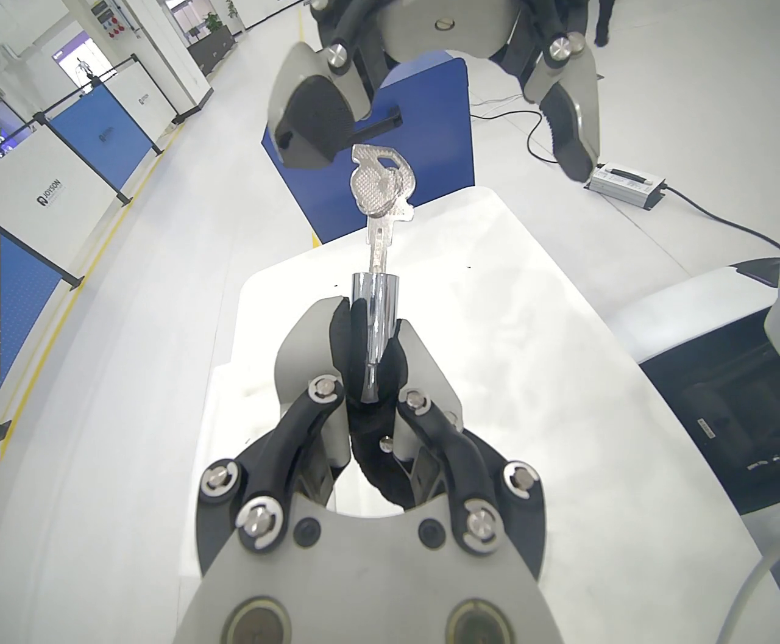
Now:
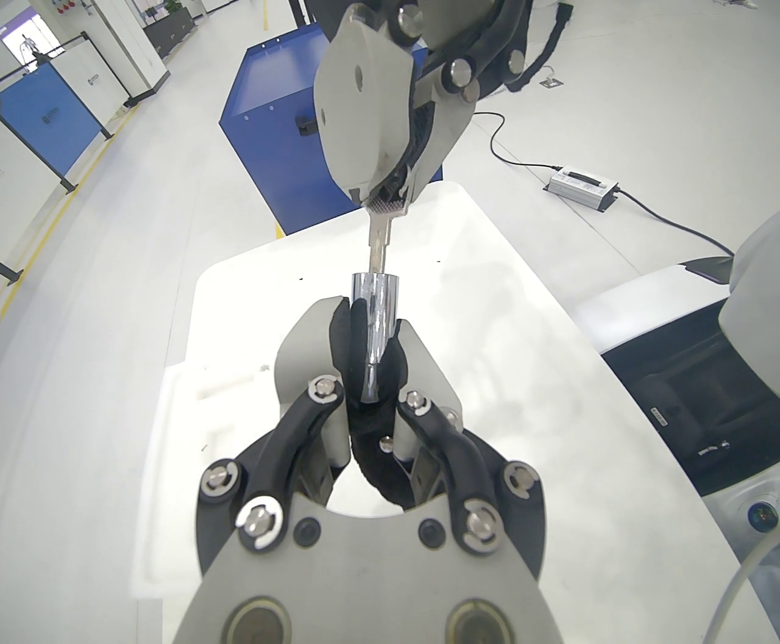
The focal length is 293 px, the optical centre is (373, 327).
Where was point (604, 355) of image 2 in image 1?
[645, 363]
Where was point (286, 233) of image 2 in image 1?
[322, 242]
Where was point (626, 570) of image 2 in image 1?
[652, 580]
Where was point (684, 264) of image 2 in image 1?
[735, 266]
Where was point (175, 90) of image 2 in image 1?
[218, 106]
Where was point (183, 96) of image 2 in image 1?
[226, 111]
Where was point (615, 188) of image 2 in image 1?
[662, 184]
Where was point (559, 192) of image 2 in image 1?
[601, 190]
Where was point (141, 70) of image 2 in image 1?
[186, 88]
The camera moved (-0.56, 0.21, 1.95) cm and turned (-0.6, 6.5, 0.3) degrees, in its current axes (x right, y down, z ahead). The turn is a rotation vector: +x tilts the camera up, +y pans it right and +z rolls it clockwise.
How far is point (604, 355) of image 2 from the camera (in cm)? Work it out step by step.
Same point in image 1: (645, 363)
Lens distortion: too large to triangulate
Estimated depth ~ 59.8 cm
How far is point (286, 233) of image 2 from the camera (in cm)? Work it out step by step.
Same point in image 1: (322, 242)
Lens distortion: small
With the camera's turn undone = (322, 242) rotated by (0.6, -6.5, -0.3) degrees = (286, 237)
Shift in y = 237 - 233 = 4 px, too small to triangulate
Estimated depth ~ 71.3 cm
